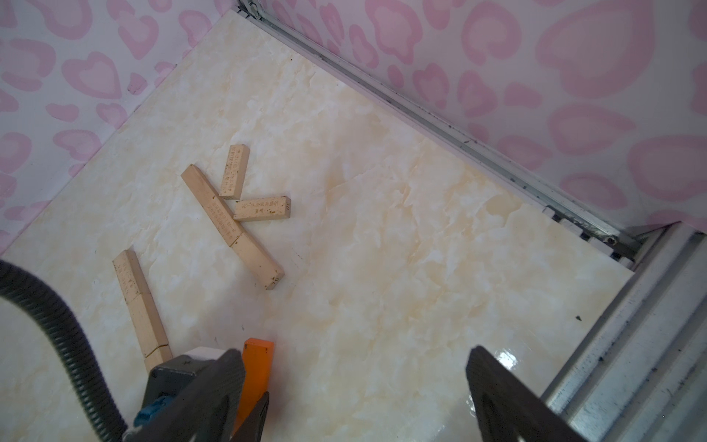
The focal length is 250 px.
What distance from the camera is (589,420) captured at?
0.210 m

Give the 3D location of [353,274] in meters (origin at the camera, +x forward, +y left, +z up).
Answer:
(0.290, -0.003, -0.058)

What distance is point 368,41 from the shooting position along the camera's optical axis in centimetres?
36.8

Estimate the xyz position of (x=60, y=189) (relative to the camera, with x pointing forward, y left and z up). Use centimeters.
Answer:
(47.6, 55.7, 5.8)

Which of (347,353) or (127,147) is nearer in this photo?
(347,353)

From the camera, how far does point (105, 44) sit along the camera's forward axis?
414 mm

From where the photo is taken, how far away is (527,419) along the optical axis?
6.3cm

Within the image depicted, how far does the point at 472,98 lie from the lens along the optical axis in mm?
299

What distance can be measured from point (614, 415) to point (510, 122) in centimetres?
27.1

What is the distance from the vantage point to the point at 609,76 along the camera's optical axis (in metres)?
0.190

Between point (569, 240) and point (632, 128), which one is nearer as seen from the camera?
point (632, 128)

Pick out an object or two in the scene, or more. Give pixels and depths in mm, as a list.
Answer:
- plain wooden bars (143, 302): 330 mm
- tabletop (382, 267): 284 mm

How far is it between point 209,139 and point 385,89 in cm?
29.6

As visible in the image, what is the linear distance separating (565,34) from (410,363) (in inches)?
11.64

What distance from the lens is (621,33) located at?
16.9 cm

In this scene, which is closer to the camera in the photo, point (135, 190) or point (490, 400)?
point (490, 400)

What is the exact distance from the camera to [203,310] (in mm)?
322

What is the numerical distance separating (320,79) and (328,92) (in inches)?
1.12
